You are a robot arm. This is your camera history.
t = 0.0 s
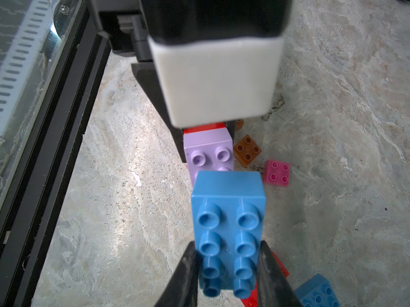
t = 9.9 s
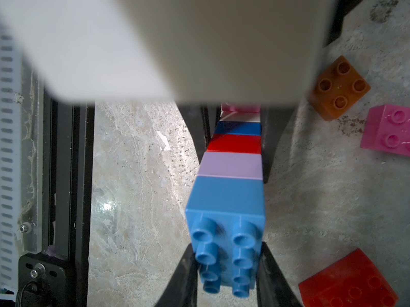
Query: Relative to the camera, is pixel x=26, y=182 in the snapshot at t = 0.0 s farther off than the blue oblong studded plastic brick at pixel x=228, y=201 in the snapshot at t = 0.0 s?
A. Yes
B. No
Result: A
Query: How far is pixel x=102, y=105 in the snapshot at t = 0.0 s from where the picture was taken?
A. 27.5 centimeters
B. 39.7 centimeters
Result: A
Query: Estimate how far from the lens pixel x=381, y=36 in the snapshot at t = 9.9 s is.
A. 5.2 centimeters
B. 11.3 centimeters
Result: B
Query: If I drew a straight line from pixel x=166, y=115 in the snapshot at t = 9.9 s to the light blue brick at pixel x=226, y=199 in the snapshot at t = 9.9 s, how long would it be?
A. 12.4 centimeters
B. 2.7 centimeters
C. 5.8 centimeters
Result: A
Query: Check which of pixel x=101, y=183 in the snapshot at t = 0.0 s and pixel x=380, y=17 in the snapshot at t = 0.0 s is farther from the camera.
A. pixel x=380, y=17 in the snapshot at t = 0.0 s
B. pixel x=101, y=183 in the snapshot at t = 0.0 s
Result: A
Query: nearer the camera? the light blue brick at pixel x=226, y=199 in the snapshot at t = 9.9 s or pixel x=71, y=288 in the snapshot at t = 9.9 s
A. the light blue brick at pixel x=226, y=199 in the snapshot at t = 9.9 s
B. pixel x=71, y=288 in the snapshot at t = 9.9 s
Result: A
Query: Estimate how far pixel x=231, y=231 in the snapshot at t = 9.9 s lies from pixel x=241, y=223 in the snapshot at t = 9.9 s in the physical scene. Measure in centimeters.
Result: 0.8 centimeters
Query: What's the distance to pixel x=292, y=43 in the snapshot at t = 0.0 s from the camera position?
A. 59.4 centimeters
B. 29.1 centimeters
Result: B
